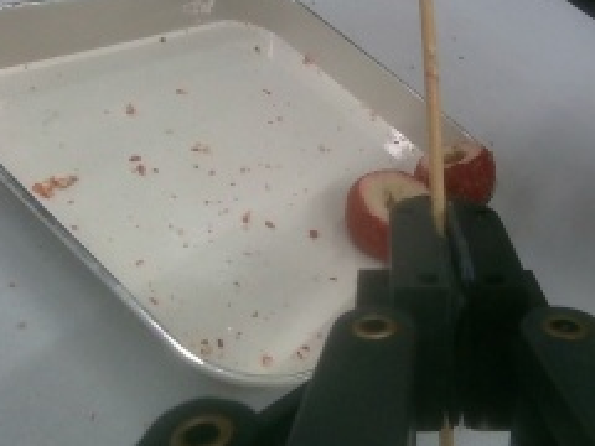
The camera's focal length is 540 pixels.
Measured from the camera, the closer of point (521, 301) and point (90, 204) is point (521, 301).
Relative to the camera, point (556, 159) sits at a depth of 266 millimetres.
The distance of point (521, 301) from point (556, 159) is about 223 millimetres.
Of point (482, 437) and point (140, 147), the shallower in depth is point (482, 437).
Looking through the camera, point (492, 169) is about 191 millimetres away.
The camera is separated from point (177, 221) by 166 millimetres.
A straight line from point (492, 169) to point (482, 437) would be 94 millimetres long.
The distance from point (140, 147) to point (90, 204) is 28 millimetres.
